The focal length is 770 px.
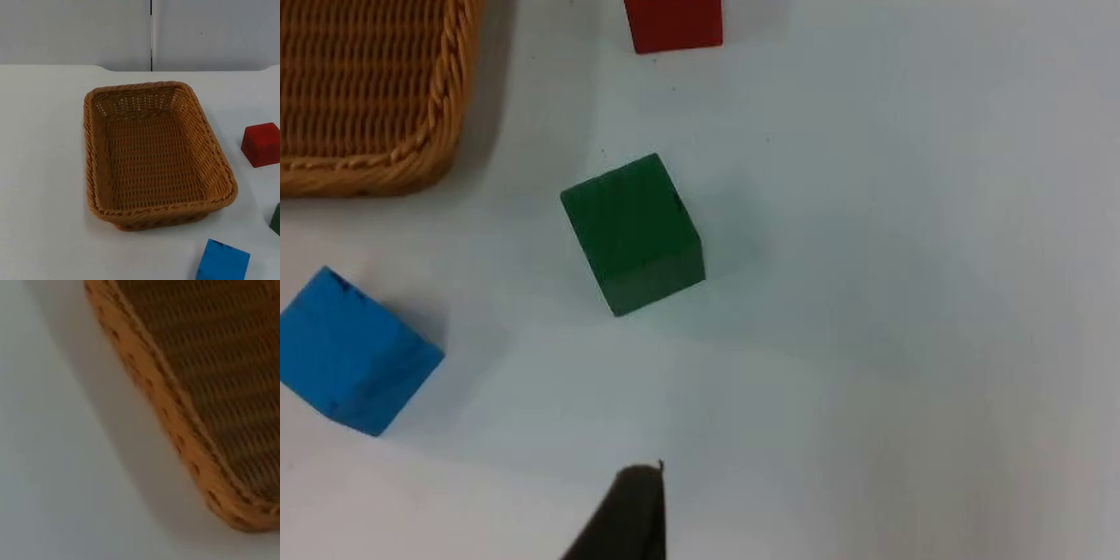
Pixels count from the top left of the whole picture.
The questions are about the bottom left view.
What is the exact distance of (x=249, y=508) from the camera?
421 millimetres

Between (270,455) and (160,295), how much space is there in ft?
0.504

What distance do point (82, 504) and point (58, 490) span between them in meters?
0.017

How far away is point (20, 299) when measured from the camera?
1.861 ft

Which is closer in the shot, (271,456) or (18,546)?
(18,546)

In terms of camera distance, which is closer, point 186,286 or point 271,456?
point 271,456

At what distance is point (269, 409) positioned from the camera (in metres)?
0.541

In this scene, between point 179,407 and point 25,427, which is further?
point 25,427

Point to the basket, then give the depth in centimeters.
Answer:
[96, 283], 50.4 centimeters

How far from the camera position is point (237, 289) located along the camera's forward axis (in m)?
0.610

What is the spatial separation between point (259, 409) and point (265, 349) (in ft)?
0.195

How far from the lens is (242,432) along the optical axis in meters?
0.523

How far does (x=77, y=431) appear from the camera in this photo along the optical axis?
0.506 metres

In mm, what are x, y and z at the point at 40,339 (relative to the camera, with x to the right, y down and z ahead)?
(-71, -57, 547)

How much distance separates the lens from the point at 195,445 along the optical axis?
17.33 inches

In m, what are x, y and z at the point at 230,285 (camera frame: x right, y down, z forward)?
(0.070, -0.104, 0.612)

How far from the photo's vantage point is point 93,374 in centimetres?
53.9

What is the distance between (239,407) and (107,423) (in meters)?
0.093
